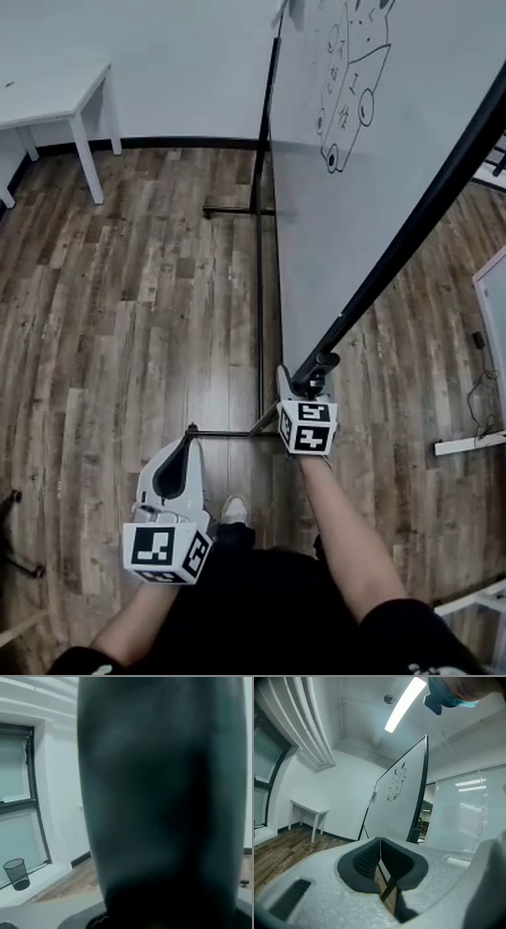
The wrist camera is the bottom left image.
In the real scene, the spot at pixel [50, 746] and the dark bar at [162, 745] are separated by 2.06 m, point to point.
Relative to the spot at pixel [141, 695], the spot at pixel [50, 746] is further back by 1.75 m.
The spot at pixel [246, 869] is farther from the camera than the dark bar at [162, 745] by 1.29 m.
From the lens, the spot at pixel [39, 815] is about 2.02 m away.
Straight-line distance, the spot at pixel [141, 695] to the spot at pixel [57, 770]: 2.07 m.
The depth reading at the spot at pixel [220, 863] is 0.04 m.
